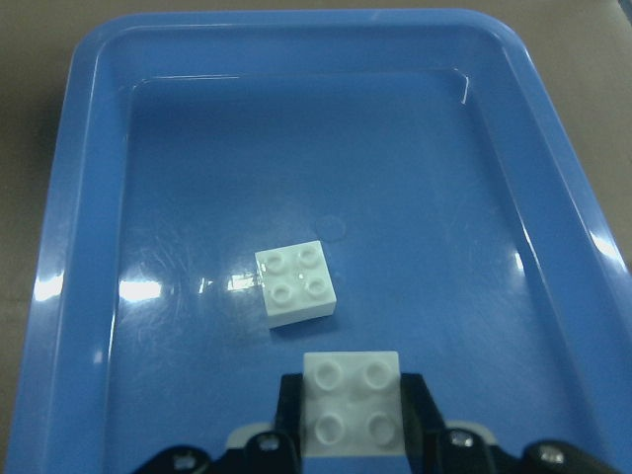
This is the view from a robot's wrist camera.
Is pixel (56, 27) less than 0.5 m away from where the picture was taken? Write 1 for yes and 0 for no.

1

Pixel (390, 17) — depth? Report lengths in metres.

Somewhere near 0.285 m.

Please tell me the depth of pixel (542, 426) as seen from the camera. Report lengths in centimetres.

Maybe 20.7 cm.

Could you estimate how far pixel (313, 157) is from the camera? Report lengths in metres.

0.268 m.

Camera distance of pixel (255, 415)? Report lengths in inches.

I'd estimate 7.9 in.

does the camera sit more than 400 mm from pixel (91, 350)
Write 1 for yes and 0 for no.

0

